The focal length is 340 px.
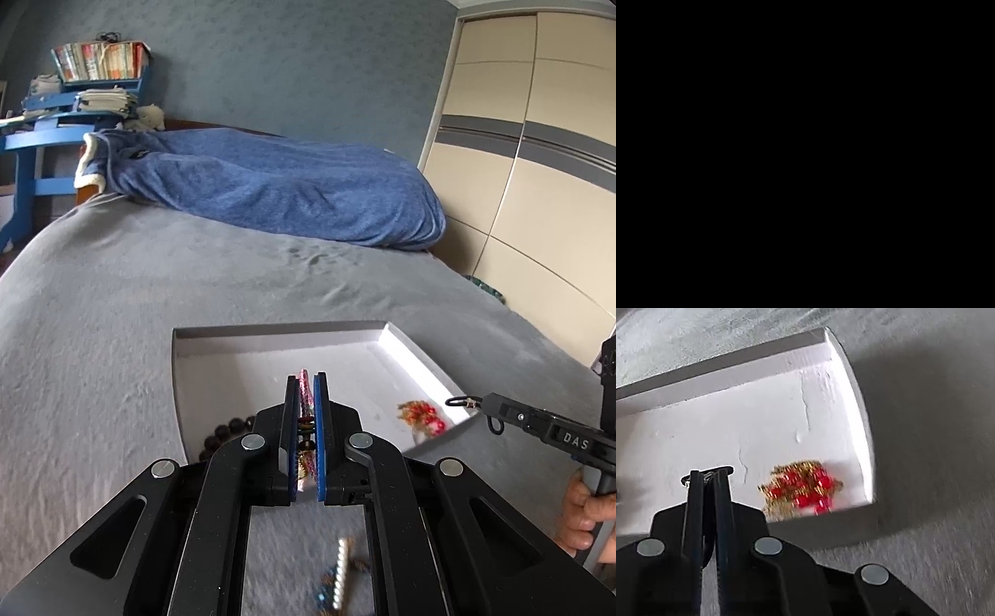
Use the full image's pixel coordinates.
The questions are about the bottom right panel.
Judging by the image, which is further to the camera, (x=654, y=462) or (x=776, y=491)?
(x=654, y=462)

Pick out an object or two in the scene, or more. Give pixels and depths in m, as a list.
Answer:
- white tray (865, 419): 0.205 m

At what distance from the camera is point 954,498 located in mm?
194

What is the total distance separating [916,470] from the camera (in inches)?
8.48

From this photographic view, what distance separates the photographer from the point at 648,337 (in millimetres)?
513

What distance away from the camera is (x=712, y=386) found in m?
0.322

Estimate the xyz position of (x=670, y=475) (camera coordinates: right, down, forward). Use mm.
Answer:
(-109, 13, 260)

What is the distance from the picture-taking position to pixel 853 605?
7.7cm

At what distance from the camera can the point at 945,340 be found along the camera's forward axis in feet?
0.991

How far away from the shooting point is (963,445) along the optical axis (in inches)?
8.54

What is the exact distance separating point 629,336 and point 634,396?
1.016ft

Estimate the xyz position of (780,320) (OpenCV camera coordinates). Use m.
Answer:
(-0.028, -0.189, 0.426)

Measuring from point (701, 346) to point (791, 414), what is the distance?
23.3cm

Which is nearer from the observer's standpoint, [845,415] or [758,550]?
[758,550]

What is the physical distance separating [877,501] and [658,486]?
7.01 inches

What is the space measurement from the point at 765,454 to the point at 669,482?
0.081 meters

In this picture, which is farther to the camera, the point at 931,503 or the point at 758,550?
the point at 931,503

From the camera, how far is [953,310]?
33.7 cm
